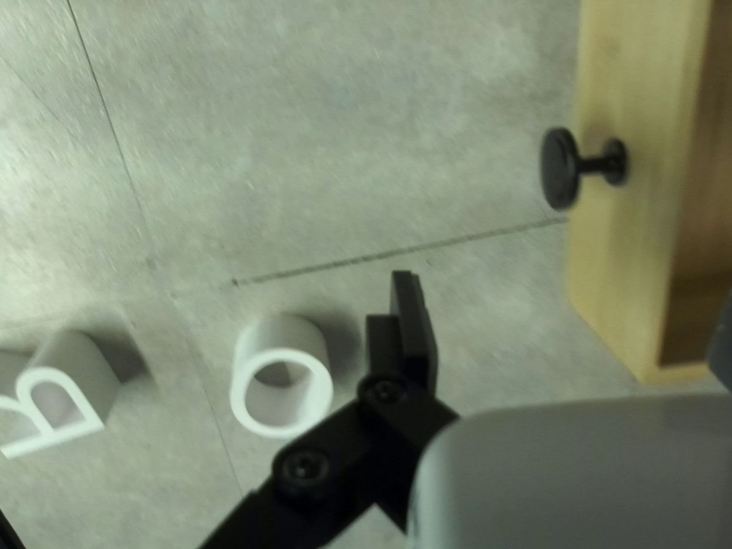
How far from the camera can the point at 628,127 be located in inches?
7.80

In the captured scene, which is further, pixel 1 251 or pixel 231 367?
pixel 231 367

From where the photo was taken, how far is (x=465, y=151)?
12.59 inches

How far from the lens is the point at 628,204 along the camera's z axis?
0.206 m

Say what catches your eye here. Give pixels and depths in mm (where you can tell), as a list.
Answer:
- drawer (627, 255): 212 mm
- white ring (282, 377)

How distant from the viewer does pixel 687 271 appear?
10.63 inches

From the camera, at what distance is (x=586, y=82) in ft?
0.724

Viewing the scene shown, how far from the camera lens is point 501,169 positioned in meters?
0.328

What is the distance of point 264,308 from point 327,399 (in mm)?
70

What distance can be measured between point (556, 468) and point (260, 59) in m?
0.264

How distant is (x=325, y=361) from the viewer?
1.094 feet

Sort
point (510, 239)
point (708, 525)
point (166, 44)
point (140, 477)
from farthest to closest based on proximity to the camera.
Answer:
point (140, 477)
point (510, 239)
point (166, 44)
point (708, 525)

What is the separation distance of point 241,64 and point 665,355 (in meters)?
0.241

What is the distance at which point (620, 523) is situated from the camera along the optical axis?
0.065m

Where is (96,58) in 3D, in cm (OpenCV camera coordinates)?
(-13.7, -11.0, 27.1)

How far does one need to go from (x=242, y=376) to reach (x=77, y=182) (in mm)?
143

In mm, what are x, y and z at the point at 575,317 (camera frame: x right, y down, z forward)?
(145, 30, 382)

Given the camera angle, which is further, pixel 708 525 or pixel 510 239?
pixel 510 239
